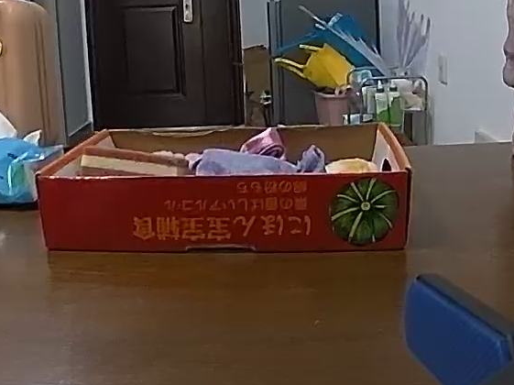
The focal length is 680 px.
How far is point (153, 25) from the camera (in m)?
5.11
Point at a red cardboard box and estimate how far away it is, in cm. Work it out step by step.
Location: (315, 211)
Opposite edges: (39, 195), (410, 185)
Size in the image = √((410 − 39)² + (195 − 185)²) = 371 px
True size ≈ 31.9 cm
Depth = focal length × true size ÷ size in the image = 680 × 31.9 ÷ 371 = 58.5 cm
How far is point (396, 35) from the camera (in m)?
2.87
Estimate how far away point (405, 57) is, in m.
2.71
